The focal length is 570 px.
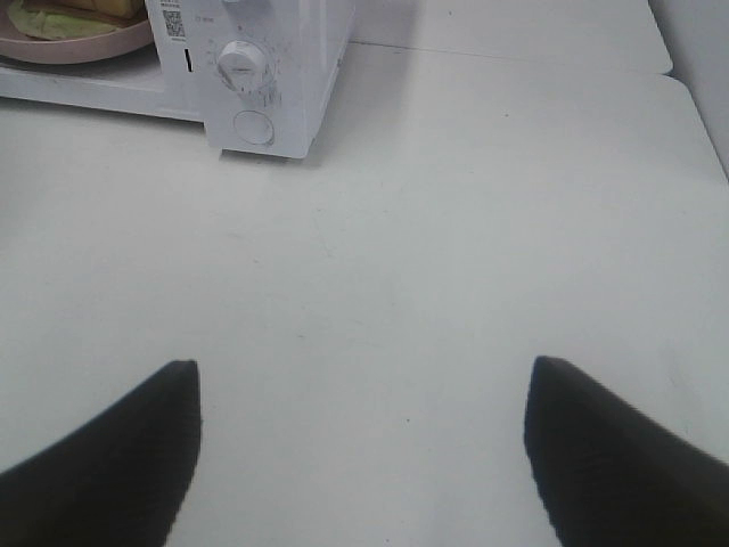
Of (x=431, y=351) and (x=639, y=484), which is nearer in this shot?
(x=639, y=484)

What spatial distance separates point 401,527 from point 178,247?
0.273 m

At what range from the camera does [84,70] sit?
0.546 metres

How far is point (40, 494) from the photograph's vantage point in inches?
2.76

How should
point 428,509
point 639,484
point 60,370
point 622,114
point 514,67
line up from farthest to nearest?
1. point 514,67
2. point 622,114
3. point 60,370
4. point 428,509
5. point 639,484

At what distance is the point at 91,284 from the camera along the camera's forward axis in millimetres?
439

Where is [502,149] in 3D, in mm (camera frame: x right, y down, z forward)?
(137, -101, 566)

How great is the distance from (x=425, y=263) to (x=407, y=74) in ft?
0.918

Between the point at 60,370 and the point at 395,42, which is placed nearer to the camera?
the point at 60,370

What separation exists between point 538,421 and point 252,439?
28.4 cm

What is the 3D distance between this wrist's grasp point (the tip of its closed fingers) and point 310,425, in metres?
0.266

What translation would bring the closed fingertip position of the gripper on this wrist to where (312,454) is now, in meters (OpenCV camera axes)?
(-0.033, 0.096, 0.239)

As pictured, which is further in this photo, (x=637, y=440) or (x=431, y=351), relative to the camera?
(x=431, y=351)

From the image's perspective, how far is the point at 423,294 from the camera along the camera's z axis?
0.443m

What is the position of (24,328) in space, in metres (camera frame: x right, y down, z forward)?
(-0.244, 0.055, 0.412)

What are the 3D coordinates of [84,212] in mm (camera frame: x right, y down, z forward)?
(-239, -34, 489)

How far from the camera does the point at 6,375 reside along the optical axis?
0.388m

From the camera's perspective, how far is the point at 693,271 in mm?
472

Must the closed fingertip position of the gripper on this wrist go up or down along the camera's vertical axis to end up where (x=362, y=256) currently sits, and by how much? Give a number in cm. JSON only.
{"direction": "up", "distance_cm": 2.7}

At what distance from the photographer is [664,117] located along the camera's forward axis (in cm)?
61.4

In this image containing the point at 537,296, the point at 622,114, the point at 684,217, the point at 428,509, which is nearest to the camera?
the point at 428,509

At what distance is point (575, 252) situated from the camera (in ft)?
1.574

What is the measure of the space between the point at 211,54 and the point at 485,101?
0.991 ft

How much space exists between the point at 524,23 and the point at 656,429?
0.739m

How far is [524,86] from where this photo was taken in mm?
641

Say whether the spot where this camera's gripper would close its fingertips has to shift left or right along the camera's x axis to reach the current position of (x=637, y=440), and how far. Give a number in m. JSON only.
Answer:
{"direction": "right", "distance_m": 0.040}

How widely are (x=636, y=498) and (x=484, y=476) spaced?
0.969ft
